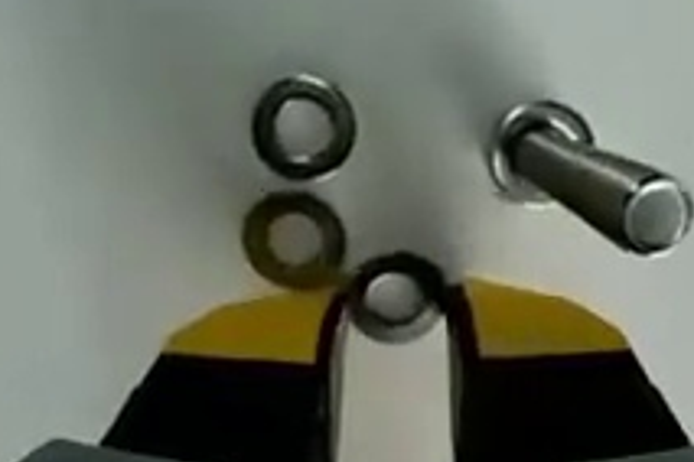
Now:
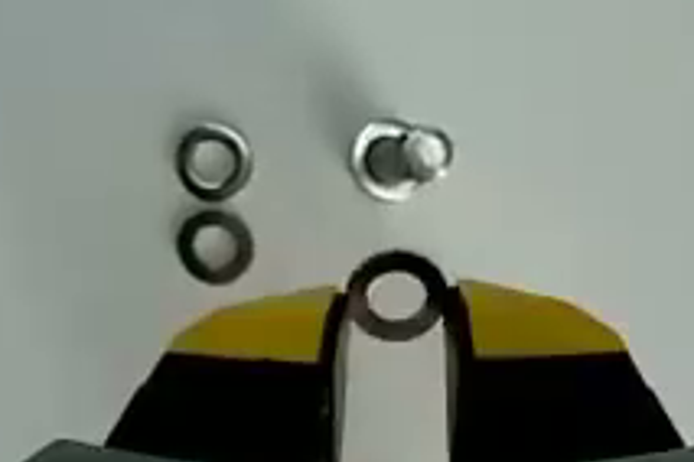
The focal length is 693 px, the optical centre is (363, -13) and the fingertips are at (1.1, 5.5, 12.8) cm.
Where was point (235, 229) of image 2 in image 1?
[323, 218]
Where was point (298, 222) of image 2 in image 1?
[397, 213]
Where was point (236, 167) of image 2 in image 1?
[332, 138]
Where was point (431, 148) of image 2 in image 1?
[570, 134]
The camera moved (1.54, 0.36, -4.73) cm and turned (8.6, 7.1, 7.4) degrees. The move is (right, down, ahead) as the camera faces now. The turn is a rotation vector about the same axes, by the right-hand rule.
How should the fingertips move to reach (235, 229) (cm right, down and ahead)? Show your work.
Same point in image 1: (323, 218)
Lens distortion: noticeable, but triangulation still works here
With the camera's turn undone = (323, 218) rotated by (-8.6, -7.1, -7.4) degrees = (270, 354)
Parallax in y = 354 − 229 = 125 px
Pixels from centre = 354 − (-13) = 367 px
Depth = (focal length × move down − pixels from centre × move ahead) / parallax = (693 × 0.36 − 367 × (-4.73)) / 125 = (249.48 − (-1735.91)) / 125 = 1985.39 / 125 = 15.9 cm
Right of the camera ≈ -3.1 cm
Down from the camera ≈ 5.9 cm
From the fingertips = (right, down, depth) − fingertips = (-3.1, 5.9, 15.9) − (1.1, 5.5, 12.8) = (-4.2, 0.4, 3.1) cm
Between the fingers? no
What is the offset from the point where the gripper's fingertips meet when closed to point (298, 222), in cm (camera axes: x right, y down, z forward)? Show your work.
Same point in image 1: (397, 213)
Lens distortion: small
With the camera's turn undone = (397, 213) rotated by (-8.6, -7.1, -7.4) degrees = (348, 333)
Parallax in y = 333 − 222 = 111 px
Pixels from centre = 333 − (-13) = 346 px
Depth = (focal length × move down − pixels from centre × move ahead) / parallax = (693 × 0.36 − 346 × (-4.73)) / 111 = (249.48 − (-1636.58)) / 111 = 1886.06 / 111 = 17.0 cm
Right of the camera ≈ -1.7 cm
Down from the camera ≈ 6.1 cm
From the fingertips = (right, down, depth) − fingertips = (-1.7, 6.1, 17.0) − (1.1, 5.5, 12.8) = (-2.8, 0.6, 4.2) cm
Between the fingers? no
